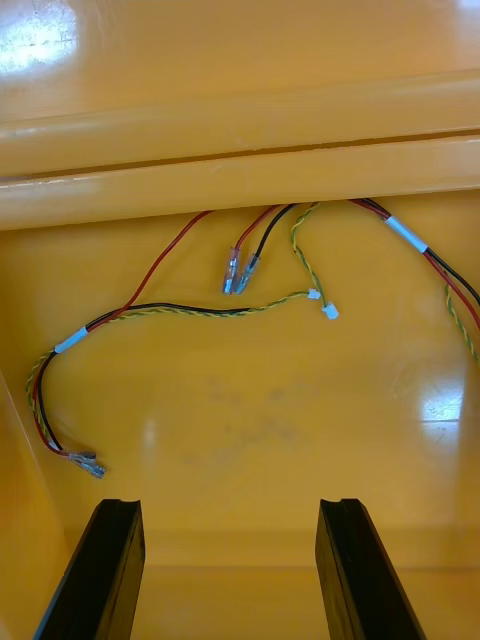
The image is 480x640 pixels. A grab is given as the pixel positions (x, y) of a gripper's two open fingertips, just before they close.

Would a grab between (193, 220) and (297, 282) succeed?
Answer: No

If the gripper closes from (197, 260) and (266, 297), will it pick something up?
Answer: Yes

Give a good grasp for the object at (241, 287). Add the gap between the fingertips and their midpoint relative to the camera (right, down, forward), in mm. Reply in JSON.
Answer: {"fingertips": [[213, 231], [281, 265]], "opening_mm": 37, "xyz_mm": [8, -34, 191]}

